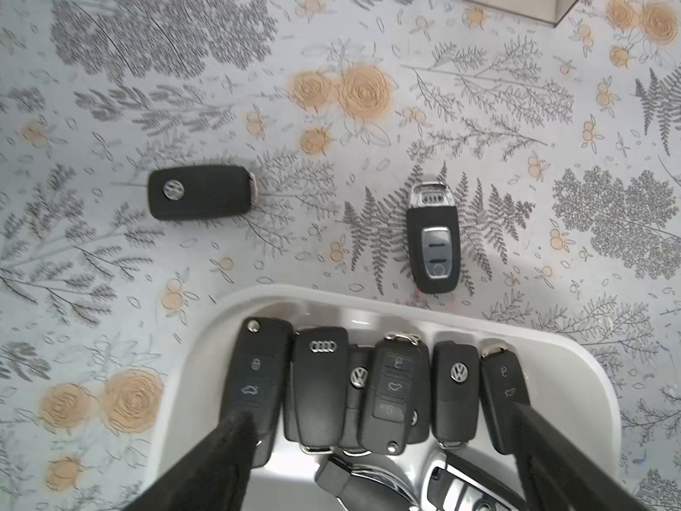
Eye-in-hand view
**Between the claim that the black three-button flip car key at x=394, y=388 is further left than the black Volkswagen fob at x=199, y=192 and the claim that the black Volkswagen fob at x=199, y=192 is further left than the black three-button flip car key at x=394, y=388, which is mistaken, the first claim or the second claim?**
The first claim.

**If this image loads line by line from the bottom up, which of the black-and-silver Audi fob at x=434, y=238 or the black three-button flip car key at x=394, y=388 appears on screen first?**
The black three-button flip car key.

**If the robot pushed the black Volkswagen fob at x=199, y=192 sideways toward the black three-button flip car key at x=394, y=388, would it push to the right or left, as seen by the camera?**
Right.

